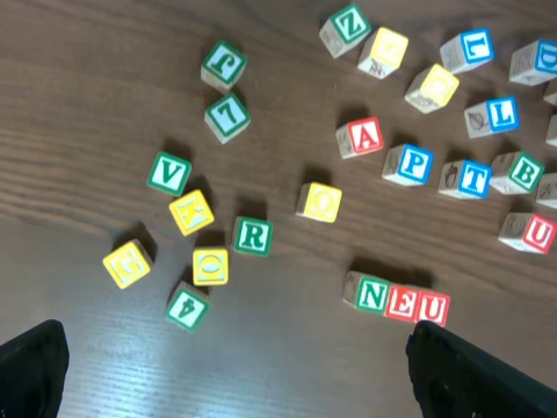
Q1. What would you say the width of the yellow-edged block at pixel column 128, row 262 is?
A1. Something like 3.3 centimeters.

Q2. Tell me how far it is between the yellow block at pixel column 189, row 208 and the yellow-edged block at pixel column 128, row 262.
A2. It's about 6.9 centimeters.

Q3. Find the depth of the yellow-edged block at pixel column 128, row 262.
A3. Close to 31.8 centimeters.

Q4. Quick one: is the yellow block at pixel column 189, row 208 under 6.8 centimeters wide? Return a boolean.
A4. True

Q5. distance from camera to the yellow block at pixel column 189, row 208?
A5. Its depth is about 32.3 centimeters.

